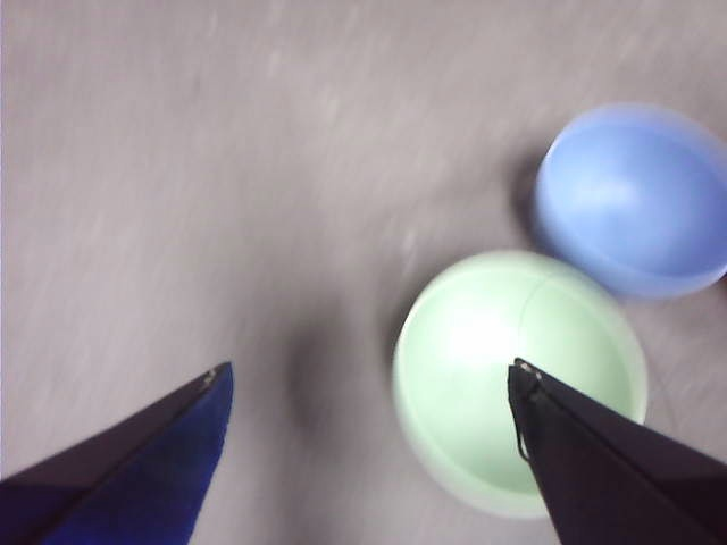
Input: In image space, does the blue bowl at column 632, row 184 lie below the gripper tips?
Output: No.
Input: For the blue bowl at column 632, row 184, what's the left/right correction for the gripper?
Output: 8.7 inches right.
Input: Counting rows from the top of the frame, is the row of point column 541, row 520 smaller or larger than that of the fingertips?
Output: The row number is larger for point column 541, row 520.
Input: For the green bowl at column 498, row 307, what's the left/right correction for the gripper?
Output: 3.6 inches right.
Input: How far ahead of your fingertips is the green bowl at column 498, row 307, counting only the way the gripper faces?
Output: About 9.4 inches along the axis.
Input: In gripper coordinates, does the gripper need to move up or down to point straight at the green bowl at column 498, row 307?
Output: Go down.
